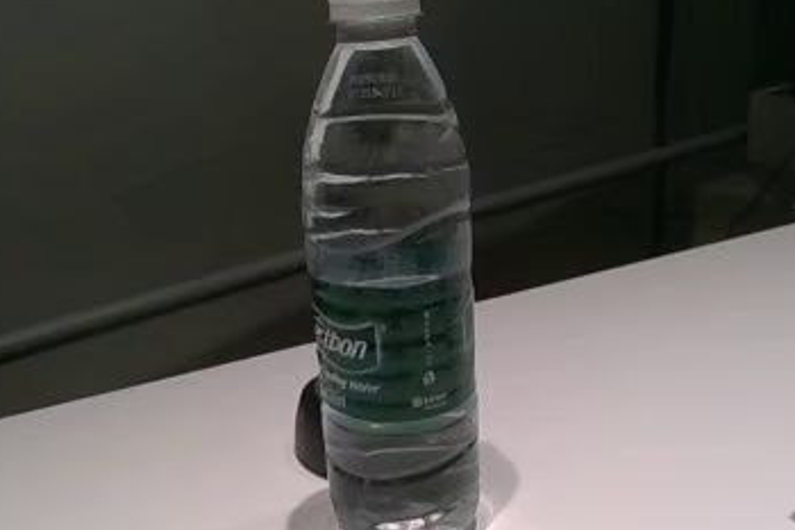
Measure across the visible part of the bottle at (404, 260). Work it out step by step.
Real span ≈ 5.9 cm
Edge pixels: (307, 264), (468, 259)
Apparent span = √((468 - 307)² + (264 - 259)²) = 161 px
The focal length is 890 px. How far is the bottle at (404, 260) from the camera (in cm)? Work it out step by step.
Depth = focal length × real span / apparent span = 890 × 5.9 / 161 = 32.6 cm
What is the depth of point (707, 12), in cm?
134.4
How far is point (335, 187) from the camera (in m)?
0.312
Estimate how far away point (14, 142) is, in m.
0.895
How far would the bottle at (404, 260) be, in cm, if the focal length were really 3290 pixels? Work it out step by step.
Depth = focal length × real span / apparent span = 3290 × 5.9 / 161 = 120.6 cm
